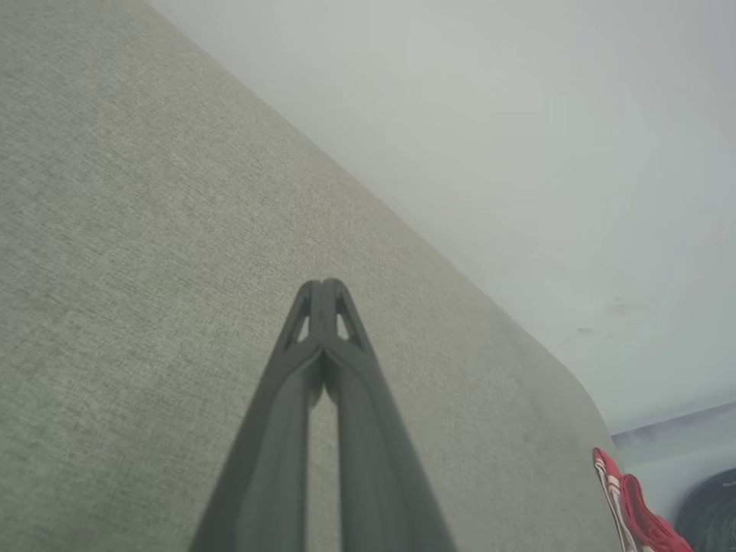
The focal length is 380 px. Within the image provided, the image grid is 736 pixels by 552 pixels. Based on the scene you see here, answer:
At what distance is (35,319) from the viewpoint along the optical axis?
0.446ft

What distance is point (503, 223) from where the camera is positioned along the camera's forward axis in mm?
700

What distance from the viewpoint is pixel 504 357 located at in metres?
0.446

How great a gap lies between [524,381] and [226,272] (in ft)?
1.223

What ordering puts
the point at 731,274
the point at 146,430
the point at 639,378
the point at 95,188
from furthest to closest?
the point at 639,378 > the point at 731,274 > the point at 95,188 > the point at 146,430

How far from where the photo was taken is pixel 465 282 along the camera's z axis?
1.650 ft

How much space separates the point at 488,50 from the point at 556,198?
0.280m

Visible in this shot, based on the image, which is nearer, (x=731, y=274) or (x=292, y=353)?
(x=292, y=353)

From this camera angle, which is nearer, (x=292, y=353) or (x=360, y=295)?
(x=292, y=353)

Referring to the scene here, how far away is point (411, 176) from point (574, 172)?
0.869 ft

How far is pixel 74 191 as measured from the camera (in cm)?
17.2

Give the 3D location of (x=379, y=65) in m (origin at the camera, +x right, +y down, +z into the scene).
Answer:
(0.016, -0.307, 0.535)

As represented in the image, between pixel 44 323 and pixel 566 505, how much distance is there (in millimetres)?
438

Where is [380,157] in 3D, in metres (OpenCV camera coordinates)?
(0.021, -0.200, 0.627)

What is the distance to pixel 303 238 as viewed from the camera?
0.283m

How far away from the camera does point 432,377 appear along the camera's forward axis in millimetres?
308

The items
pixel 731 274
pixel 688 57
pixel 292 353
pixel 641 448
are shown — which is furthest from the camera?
pixel 641 448

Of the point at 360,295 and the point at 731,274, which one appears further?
the point at 731,274

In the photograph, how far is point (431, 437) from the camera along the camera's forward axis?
0.271 m

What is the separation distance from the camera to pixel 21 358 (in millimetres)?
127

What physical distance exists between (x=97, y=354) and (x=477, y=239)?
66.8 centimetres

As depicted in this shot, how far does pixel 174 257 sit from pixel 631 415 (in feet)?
4.185

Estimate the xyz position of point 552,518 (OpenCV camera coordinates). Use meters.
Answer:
(0.160, 0.212, 0.337)
